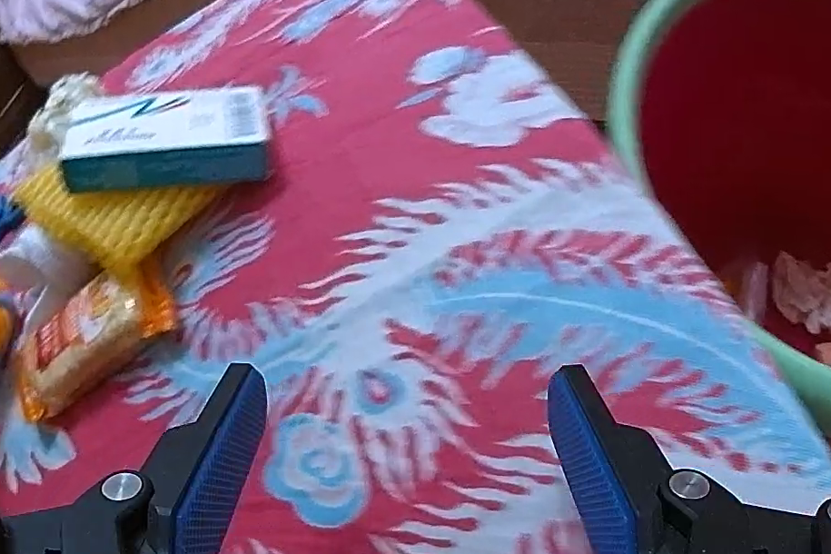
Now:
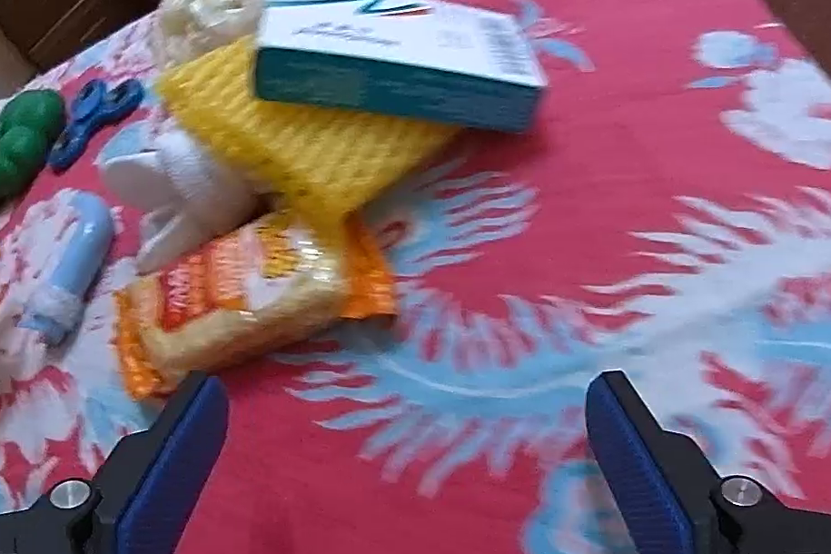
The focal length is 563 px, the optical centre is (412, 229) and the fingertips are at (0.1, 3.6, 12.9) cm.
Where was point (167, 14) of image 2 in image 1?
[35, 133]
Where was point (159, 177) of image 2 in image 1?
[25, 262]
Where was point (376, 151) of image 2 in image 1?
[149, 215]
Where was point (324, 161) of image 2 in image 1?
[112, 230]
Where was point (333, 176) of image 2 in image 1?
[118, 239]
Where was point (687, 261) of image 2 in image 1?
[377, 250]
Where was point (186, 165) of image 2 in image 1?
[39, 250]
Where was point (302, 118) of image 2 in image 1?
[101, 202]
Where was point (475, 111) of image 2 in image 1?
[222, 171]
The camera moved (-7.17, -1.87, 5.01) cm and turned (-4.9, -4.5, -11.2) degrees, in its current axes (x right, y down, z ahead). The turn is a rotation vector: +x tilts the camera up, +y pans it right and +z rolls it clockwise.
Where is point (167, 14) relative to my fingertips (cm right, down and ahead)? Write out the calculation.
Same point in image 1: (35, 133)
Lens distortion: too large to triangulate
Estimated depth ~ 25.1 cm
Right of the camera ~ -12.4 cm
Down from the camera ~ -10.9 cm
Offset = (right, down, depth) - fingertips = (-12.4, -10.9, 25.1) - (0.1, 3.6, 12.9) = (-12.5, -14.5, 12.2) cm
Would the fingertips close on that exact spot? no
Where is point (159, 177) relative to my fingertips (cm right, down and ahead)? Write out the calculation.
Same point in image 1: (25, 262)
Lens distortion: too large to triangulate
Estimated depth ~ 17.2 cm
Right of the camera ~ -8.3 cm
Down from the camera ~ -1.7 cm
Offset = (right, down, depth) - fingertips = (-8.3, -1.7, 17.2) - (0.1, 3.6, 12.9) = (-8.4, -5.3, 4.3) cm
Would the fingertips close on that exact spot? no
